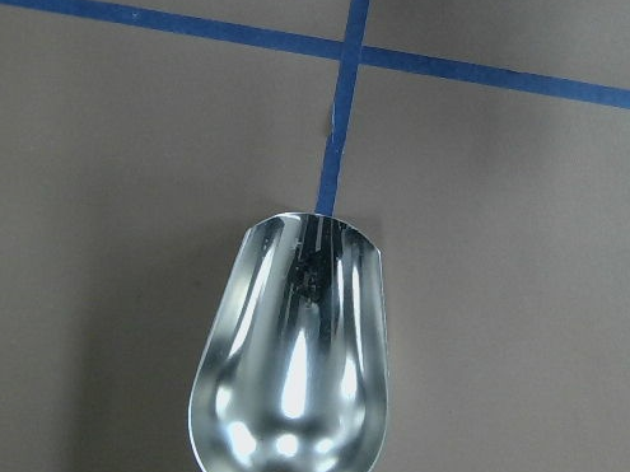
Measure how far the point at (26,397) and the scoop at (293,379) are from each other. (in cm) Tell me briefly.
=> Straight line: 15.3 centimeters.
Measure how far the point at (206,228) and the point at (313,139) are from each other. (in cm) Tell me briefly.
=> Straight line: 7.6 centimeters.
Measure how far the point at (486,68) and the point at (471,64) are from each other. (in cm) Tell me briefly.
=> Straight line: 0.8 centimeters.
